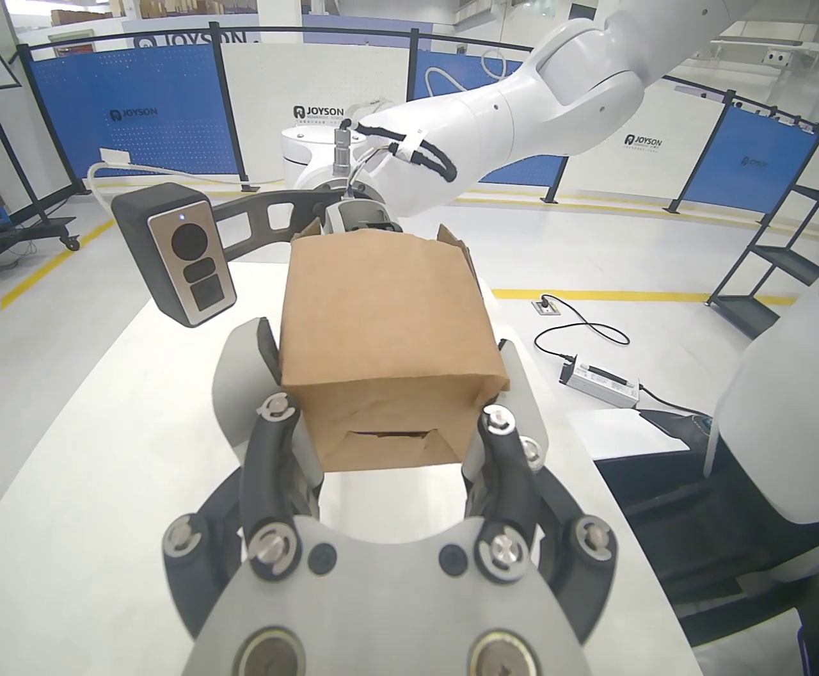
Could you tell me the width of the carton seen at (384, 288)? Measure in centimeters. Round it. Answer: 7
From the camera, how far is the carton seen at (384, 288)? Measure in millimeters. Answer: 120
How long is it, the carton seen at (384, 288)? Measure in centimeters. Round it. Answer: 11
